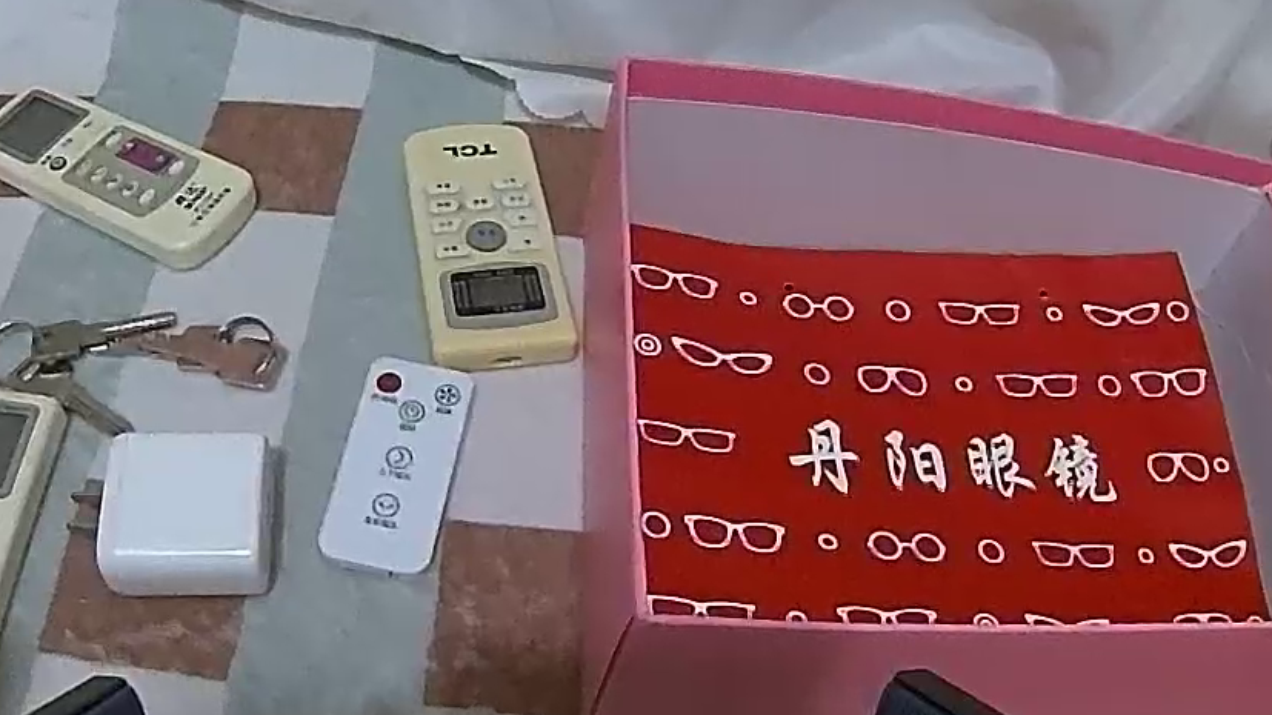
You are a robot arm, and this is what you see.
Suppose the flat charger stays put and the beige TCL remote located at column 488, row 243 is blown toward it. Would the beige TCL remote located at column 488, row 243 drift to the right in the photo?
no
If I tell someone standing where the camera is to look right of the flat charger to find the small white remote located at column 397, row 465, is that correct advice?
yes
